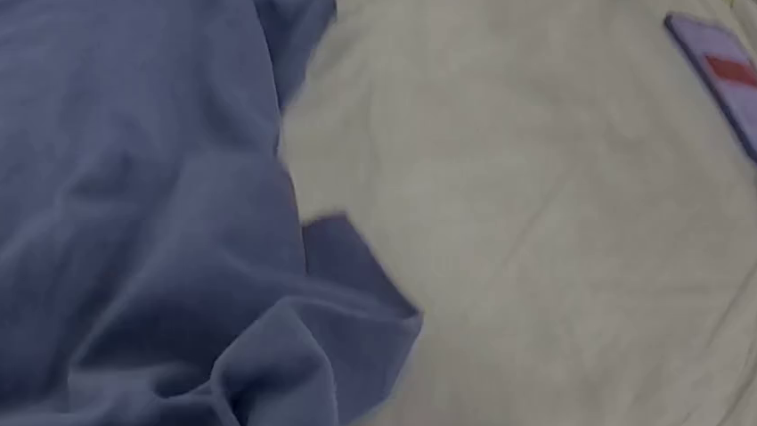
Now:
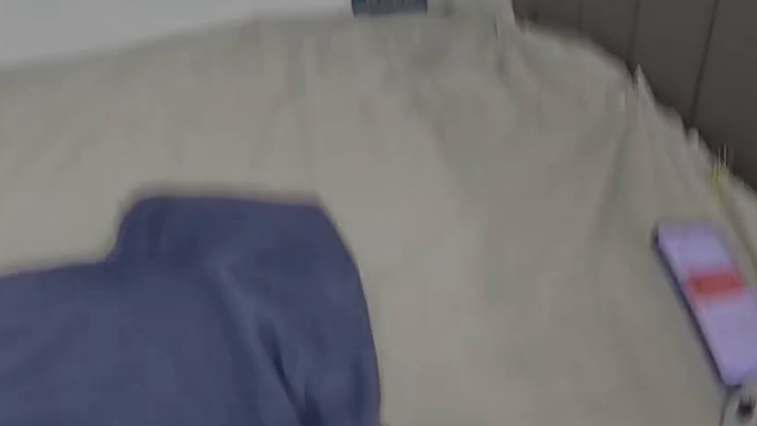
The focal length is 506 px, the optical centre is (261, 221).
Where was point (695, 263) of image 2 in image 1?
[711, 50]
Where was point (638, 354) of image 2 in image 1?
[660, 107]
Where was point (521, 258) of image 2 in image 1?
[527, 3]
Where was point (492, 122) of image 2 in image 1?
out of view
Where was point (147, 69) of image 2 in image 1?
out of view
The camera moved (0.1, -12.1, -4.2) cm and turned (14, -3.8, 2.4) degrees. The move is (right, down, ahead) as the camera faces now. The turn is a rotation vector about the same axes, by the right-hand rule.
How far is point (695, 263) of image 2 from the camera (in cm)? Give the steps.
Match in image 1: (711, 50)
Lens distortion: too large to triangulate
Estimated depth ≈ 33.6 cm
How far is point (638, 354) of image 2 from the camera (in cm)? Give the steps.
Match in image 1: (660, 107)
Lens distortion: too large to triangulate
Estimated depth ≈ 29.6 cm
